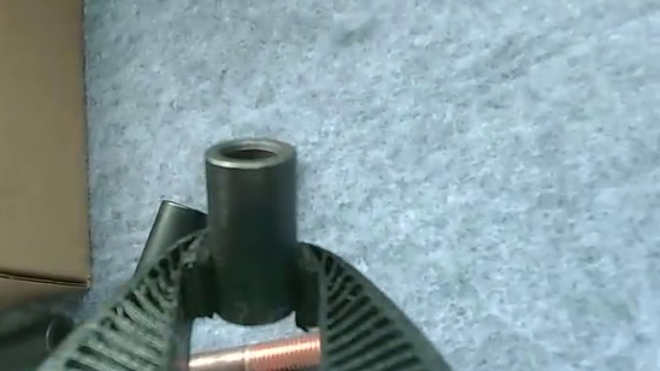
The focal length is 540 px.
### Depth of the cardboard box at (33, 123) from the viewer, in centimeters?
20.7

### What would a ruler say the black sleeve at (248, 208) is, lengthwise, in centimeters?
3.9

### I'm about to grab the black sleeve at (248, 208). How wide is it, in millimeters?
18

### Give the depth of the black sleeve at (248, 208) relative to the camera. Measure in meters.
0.107

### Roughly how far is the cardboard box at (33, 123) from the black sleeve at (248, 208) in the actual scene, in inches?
5.3

